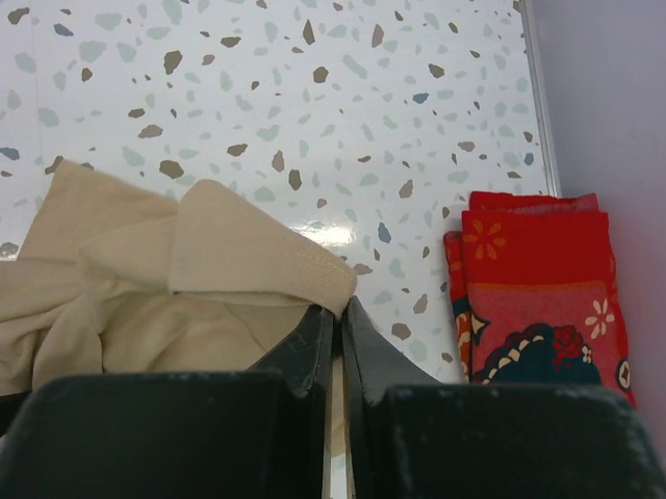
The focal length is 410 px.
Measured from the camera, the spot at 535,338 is 0.40 m away.
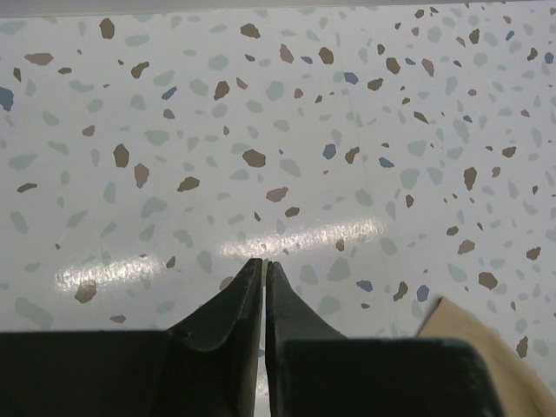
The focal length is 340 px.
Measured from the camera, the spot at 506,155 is 0.35 m away.
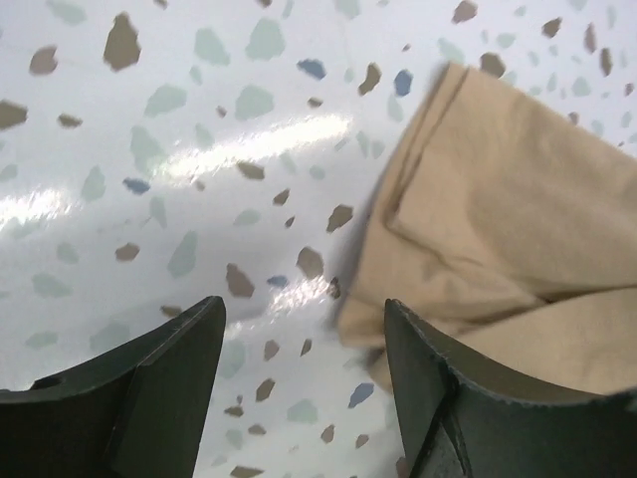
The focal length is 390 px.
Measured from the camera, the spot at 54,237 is 0.17 m away.
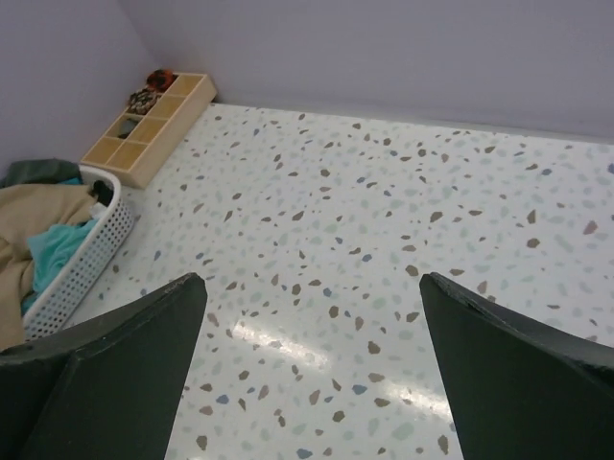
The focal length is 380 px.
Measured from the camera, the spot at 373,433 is 0.46 m away.
